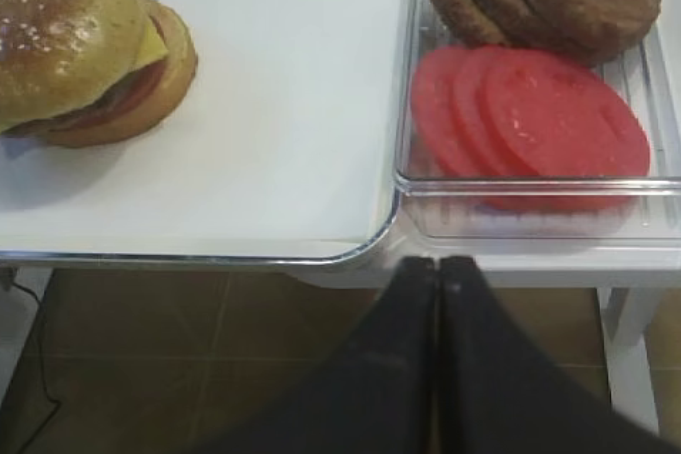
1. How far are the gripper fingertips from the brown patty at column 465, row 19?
Something like 227 mm.
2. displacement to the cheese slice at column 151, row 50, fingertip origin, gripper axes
Head 134 mm to the left, 3 mm up and 229 mm forward.
